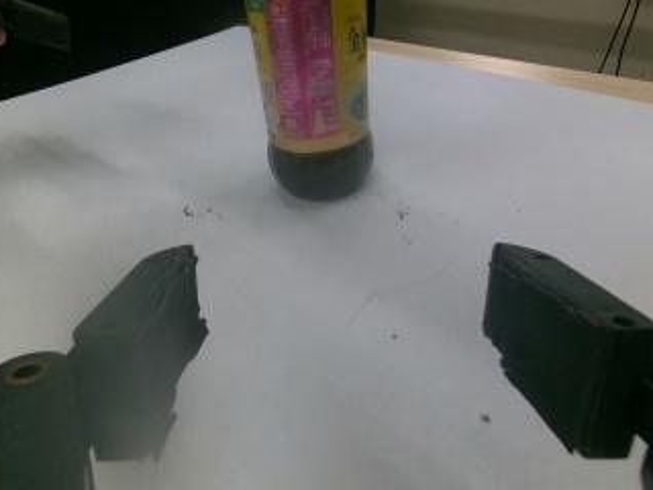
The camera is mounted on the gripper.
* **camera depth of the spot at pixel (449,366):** 17.7 centimeters.
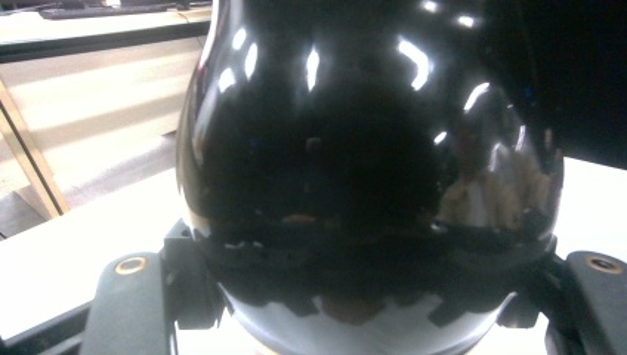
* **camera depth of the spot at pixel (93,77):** 119.5 centimeters.
